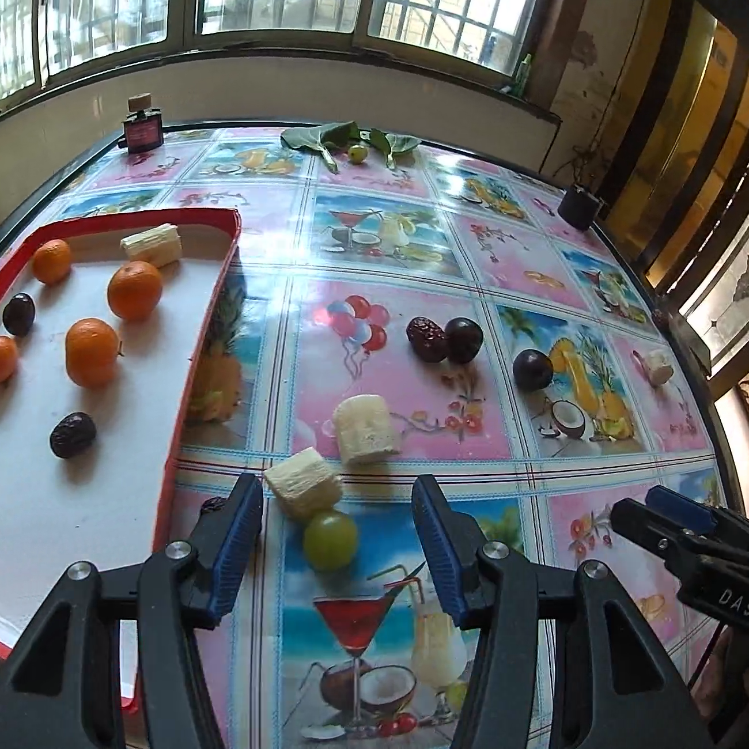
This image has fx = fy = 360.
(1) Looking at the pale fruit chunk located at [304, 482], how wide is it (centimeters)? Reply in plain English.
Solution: The width across the pale fruit chunk located at [304, 482] works out to 2.5 centimeters.
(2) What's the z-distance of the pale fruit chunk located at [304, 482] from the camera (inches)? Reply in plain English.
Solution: The camera is separated from the pale fruit chunk located at [304, 482] by 5.3 inches.
